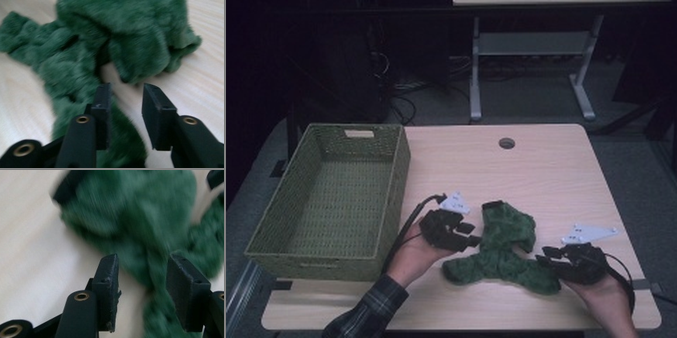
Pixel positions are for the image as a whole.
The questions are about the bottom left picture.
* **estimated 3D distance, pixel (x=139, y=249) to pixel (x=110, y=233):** 30 mm
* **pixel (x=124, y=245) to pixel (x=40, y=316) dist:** 99 mm
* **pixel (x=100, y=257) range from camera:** 190 mm
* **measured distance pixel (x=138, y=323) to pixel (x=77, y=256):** 92 mm
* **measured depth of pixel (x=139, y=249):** 161 mm
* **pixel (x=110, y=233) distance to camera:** 162 mm
